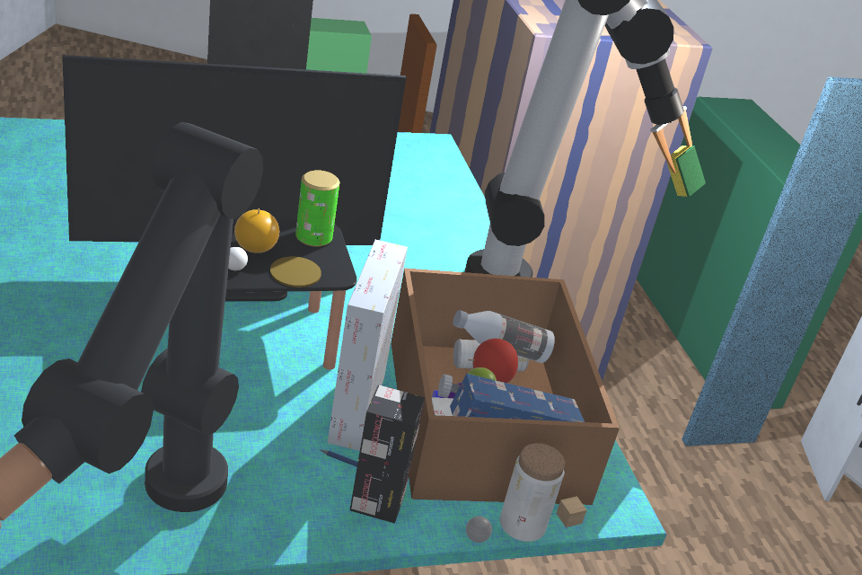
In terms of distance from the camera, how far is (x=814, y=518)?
3.139 m

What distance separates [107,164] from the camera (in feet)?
6.112

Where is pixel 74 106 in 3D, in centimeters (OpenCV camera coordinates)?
(-60.8, -30.9, 178.7)

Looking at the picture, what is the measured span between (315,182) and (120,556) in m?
0.688

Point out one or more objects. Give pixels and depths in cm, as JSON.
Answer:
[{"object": "monitor", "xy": [236, 108], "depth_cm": 185.5}, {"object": "box", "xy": [365, 341], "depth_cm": 159.8}]

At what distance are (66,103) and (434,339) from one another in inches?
30.39

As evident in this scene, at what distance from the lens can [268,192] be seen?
1.969 m

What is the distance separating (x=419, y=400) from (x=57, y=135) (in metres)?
1.319

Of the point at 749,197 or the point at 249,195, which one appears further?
the point at 749,197

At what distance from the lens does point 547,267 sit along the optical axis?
3.060m

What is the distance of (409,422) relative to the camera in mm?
1493

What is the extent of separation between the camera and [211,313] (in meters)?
1.394

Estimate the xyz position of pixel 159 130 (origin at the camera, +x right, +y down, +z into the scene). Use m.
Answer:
(-0.480, -0.277, 1.847)

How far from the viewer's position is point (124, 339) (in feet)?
3.810

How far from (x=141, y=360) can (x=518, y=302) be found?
36.04 inches

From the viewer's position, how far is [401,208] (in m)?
2.391

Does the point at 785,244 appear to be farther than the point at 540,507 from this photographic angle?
Yes

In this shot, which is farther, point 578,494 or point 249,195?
point 578,494
